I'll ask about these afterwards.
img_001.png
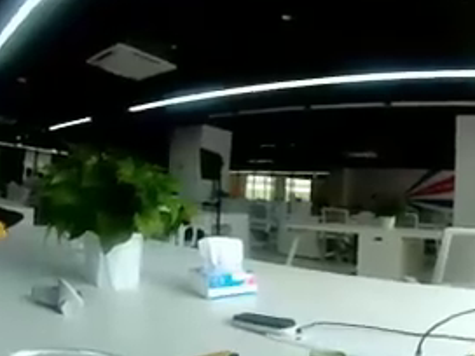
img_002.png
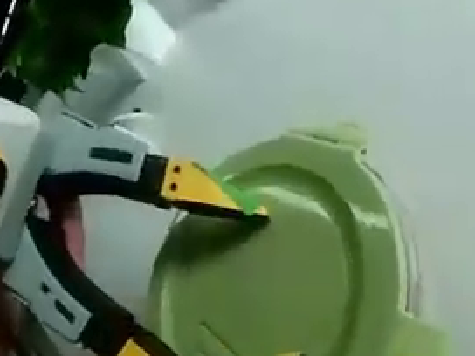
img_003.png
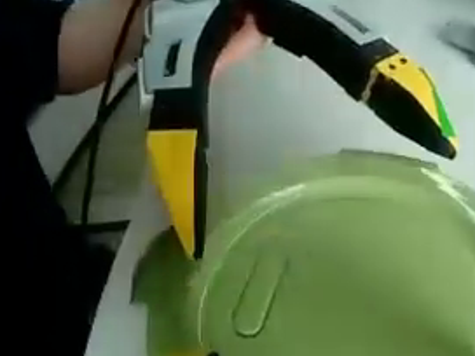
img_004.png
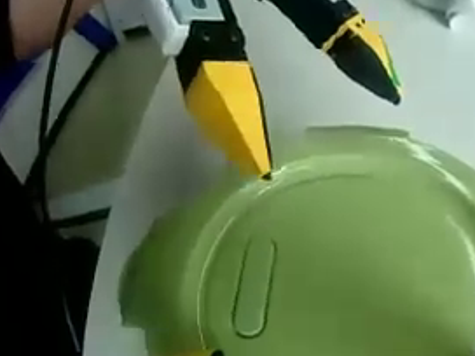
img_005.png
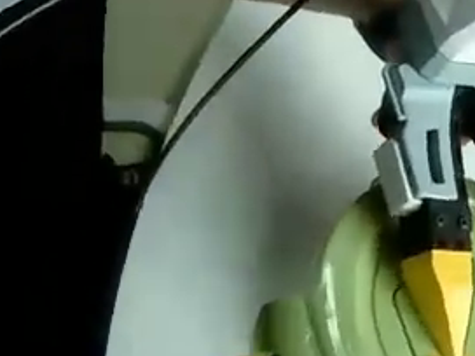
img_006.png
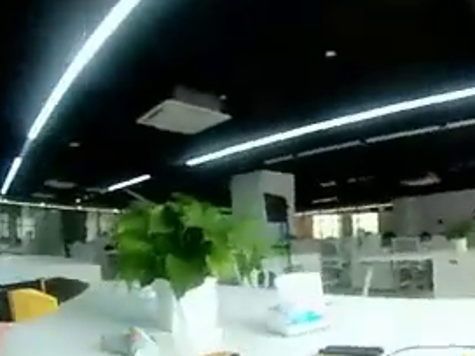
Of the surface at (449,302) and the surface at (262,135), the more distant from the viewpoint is the surface at (262,135).
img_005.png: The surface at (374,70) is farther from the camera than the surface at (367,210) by 22 centimeters.
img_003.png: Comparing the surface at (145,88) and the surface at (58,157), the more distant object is the surface at (58,157).
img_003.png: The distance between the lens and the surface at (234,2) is 19 centimeters.
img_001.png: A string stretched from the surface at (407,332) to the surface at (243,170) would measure 500 centimeters.
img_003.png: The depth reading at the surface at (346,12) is 18 centimeters.
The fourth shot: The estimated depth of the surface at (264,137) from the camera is 14 centimeters.
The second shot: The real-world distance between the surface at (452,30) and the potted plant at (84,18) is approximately 53 centimeters.
